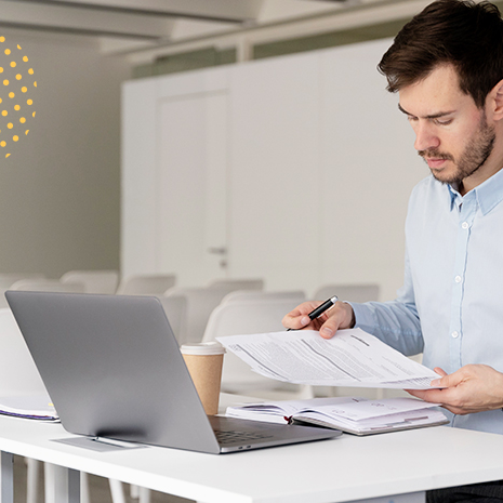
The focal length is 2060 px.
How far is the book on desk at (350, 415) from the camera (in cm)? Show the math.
Endpoints: (225, 414), (447, 418)
Physical size ≈ 37.1 cm
Size in the image = √((447 − 225)² + (418 − 414)²) = 222 px
Depth = focal length × physical size ÷ size in the image = 2060 × 37.1 ÷ 222 = 344.3 cm
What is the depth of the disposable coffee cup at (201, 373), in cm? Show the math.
Endpoints: (189, 343), (216, 414)
Physical size ≈ 13.0 cm
Size in the image = √((216 − 189)² + (414 − 343)²) = 76 px
Depth = focal length × physical size ÷ size in the image = 2060 × 13.0 ÷ 76 = 352.4 cm
